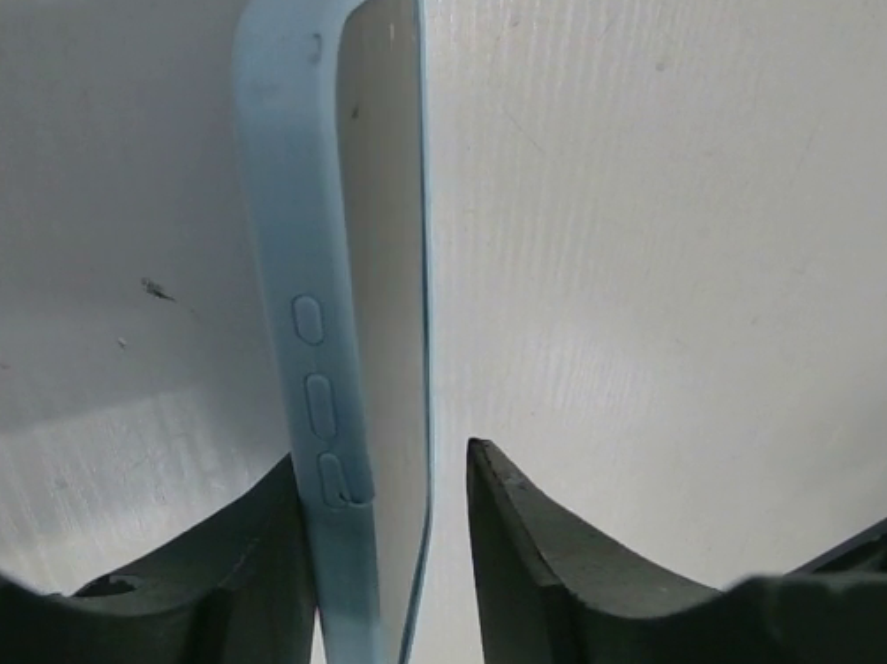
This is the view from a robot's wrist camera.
the light blue case seen at (285,53) offset from gripper (L/R)	11 mm left.
side shift to align with the phone seen at (327,53)	6 mm left.
the phone seen at (327,53) range from camera	72 mm.
